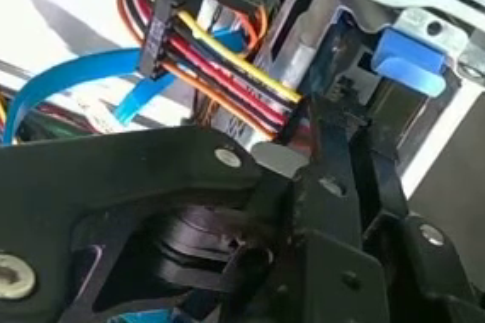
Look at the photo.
### If one arm comes in from the left edge of the photo and another from the right, which arm is farther from the disk, right or left?
(1) left (2) right
(1) left

### If this photo were rotated 90 degrees clockwise, would the disk end up nearer the bottom or top?
(1) top (2) bottom
(2) bottom

